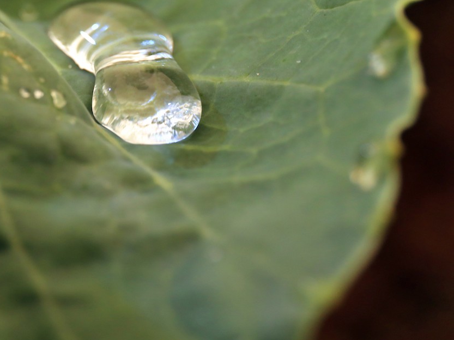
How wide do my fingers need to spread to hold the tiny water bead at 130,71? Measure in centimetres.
0.7 cm.
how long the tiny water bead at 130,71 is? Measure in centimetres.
1.2 cm.
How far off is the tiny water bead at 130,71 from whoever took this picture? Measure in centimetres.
6.0 cm.
